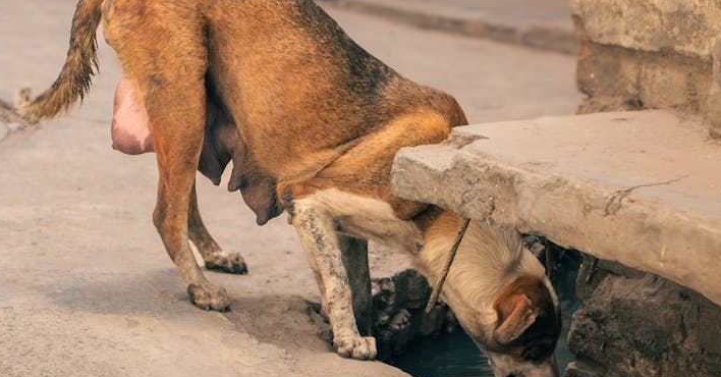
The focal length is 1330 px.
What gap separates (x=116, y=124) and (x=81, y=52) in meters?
0.28

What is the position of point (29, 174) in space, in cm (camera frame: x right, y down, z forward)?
(-142, -6, 566)

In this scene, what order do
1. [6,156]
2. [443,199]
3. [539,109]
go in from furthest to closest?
[539,109]
[6,156]
[443,199]

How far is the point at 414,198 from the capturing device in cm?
407

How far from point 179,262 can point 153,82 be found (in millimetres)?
625

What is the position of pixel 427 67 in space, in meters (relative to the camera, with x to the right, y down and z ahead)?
(0.42, -0.76, 8.38)

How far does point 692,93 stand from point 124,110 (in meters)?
2.03

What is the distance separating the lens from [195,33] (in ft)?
14.1

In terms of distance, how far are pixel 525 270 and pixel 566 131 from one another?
52 cm

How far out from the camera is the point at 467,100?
7.51 m

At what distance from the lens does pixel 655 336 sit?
478 centimetres

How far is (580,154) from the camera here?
160 inches

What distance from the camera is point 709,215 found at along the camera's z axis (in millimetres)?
3445

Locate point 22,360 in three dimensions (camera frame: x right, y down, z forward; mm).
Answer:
(-958, 487, 3768)

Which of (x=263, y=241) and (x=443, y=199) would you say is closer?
(x=443, y=199)

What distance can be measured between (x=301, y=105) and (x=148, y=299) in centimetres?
84

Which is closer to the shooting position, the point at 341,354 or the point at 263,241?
the point at 341,354

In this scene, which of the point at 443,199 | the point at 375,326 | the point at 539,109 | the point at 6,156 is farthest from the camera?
the point at 539,109

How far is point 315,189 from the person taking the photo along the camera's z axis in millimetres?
4351

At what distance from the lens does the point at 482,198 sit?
3962mm

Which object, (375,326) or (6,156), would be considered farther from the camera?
(6,156)

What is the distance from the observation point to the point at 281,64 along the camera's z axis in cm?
437

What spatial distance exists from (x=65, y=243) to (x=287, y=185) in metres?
1.01
